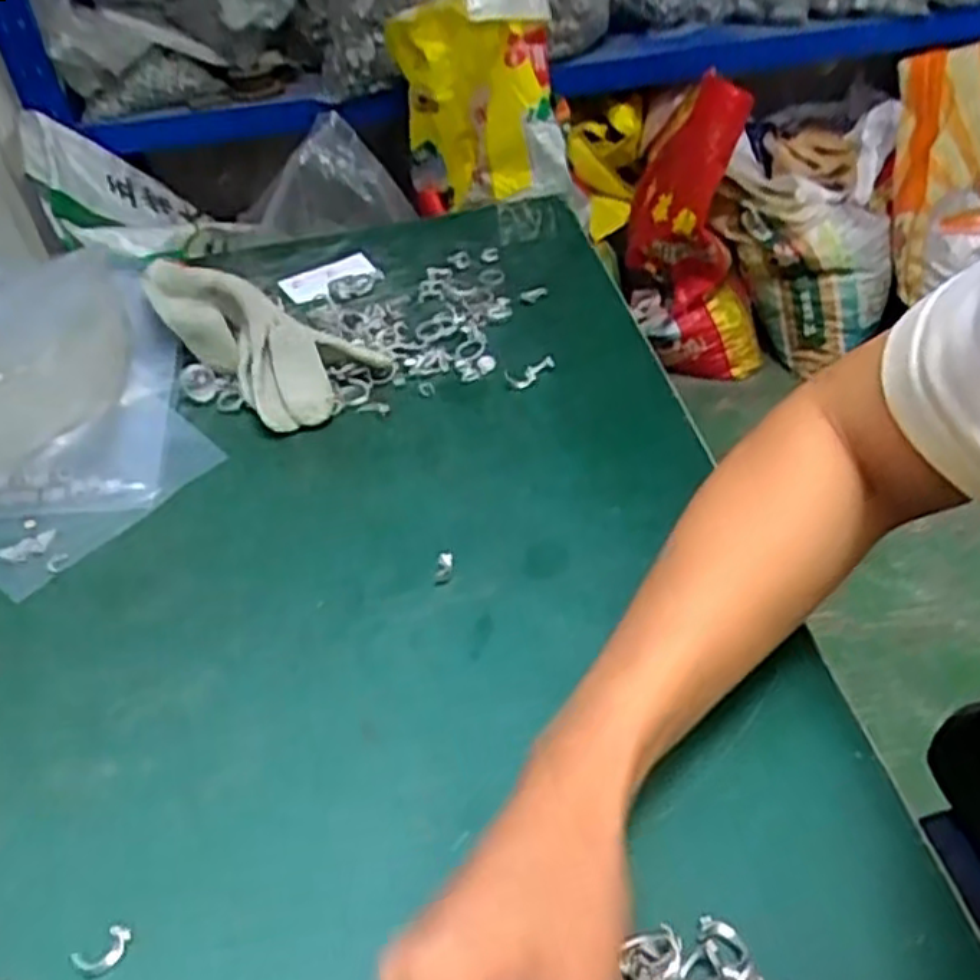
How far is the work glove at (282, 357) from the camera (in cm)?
62.3
